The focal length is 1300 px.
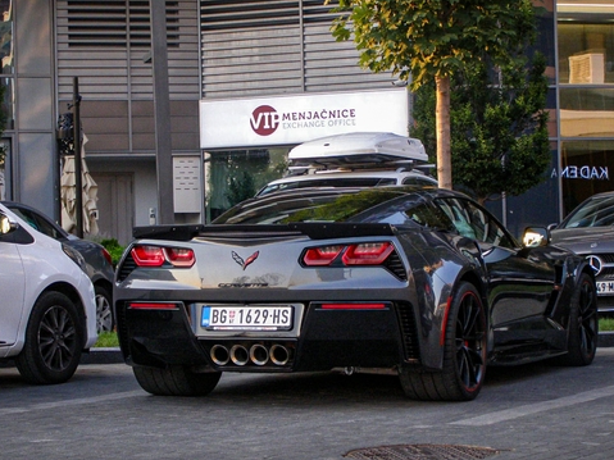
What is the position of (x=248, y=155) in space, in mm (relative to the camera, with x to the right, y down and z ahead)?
(-1213, -1530, 26843)

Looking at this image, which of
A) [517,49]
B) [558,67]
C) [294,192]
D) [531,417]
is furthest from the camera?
[558,67]

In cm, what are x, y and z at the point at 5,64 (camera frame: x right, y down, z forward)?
(-621, -341, 2695)

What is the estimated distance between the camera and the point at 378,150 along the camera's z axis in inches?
594

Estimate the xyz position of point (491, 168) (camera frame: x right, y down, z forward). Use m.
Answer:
(3.02, -1.01, 21.28)

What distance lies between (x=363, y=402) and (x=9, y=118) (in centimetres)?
2047

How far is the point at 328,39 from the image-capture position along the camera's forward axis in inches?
1042

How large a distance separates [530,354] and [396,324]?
6.70 ft

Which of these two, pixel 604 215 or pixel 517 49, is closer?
pixel 604 215

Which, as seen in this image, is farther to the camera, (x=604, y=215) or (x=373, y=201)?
(x=604, y=215)

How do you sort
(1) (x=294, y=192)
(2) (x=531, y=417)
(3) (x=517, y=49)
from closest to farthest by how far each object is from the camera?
(2) (x=531, y=417) < (1) (x=294, y=192) < (3) (x=517, y=49)

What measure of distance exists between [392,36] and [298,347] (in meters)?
7.62

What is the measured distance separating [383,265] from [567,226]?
7.99 m

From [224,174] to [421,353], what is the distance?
790 inches

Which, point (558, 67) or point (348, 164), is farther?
point (558, 67)

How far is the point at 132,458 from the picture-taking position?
5.82 meters

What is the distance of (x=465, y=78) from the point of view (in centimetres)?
2125

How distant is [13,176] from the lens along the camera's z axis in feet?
88.1

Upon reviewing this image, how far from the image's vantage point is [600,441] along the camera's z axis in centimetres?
604

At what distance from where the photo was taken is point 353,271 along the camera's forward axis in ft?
23.4

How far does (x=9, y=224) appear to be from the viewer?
8.94 meters

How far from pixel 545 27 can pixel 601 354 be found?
16.7m

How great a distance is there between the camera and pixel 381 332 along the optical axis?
23.3 ft
